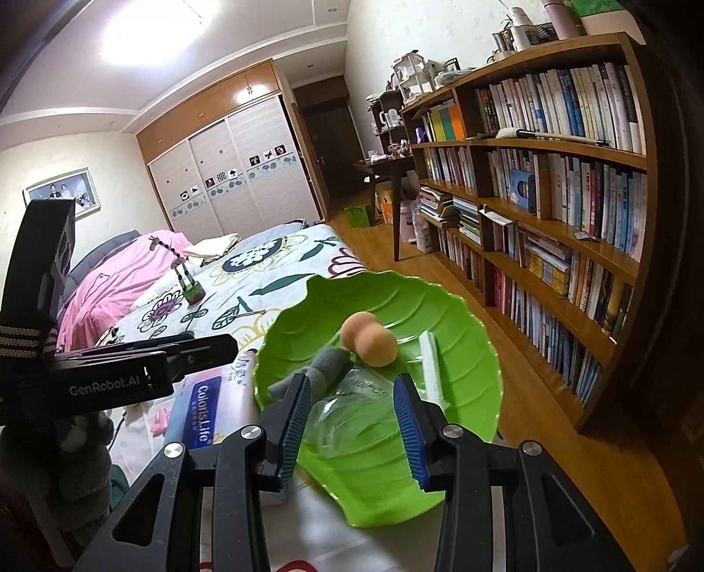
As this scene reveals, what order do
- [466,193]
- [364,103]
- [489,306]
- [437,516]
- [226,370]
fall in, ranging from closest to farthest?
[437,516] → [226,370] → [466,193] → [489,306] → [364,103]

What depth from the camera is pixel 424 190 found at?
156.7cm

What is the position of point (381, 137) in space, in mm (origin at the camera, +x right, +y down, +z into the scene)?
(277, -1704, 2283)

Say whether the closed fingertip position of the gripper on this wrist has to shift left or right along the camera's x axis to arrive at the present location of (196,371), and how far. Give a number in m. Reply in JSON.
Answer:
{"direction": "left", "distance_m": 0.089}

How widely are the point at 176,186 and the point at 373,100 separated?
9.832 feet

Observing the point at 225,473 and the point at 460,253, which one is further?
the point at 460,253

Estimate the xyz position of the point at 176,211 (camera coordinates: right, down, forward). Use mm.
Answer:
(-2662, -1488, 3243)

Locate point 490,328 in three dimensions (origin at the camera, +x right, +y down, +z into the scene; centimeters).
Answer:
(64.0, 8.4, 115.7)

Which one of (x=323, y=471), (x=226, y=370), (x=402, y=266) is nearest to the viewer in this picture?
(x=323, y=471)

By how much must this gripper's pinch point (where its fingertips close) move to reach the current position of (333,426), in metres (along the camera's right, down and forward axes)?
(-0.016, 0.046, 0.051)

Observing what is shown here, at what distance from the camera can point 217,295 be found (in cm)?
47.1

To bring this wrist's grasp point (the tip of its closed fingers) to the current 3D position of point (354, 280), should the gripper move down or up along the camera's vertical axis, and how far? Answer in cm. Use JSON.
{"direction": "up", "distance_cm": 6.8}

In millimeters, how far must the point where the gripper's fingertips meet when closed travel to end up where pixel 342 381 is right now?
87

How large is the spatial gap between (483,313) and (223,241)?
2.339 metres

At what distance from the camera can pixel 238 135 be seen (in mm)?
2870

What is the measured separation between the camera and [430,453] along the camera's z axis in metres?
0.070

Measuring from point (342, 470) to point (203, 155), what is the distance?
415.0cm

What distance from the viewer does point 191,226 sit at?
339.3cm

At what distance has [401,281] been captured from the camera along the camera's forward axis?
0.259 metres

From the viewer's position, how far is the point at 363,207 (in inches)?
111.96

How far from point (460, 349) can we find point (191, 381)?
227mm

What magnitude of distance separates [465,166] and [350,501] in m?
1.386

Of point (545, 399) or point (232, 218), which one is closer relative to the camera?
point (545, 399)

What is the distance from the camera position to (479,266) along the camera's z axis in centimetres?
128.0

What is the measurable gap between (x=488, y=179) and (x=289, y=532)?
1.200 m

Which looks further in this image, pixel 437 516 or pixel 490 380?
pixel 490 380

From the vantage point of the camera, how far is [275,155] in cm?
310.1
